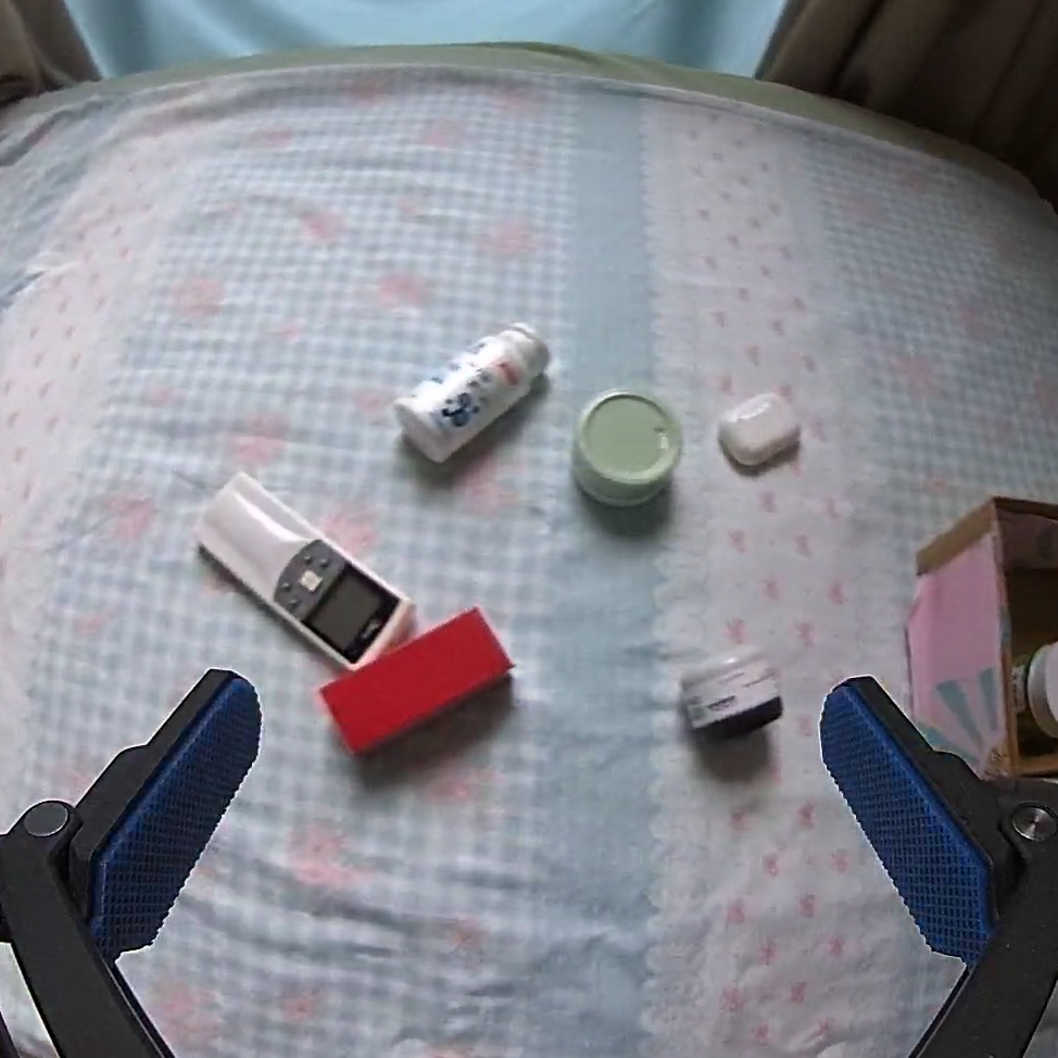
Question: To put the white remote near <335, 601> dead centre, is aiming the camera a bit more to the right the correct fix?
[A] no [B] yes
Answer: A

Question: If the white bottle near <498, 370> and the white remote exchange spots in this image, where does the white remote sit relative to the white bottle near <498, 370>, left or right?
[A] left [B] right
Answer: B

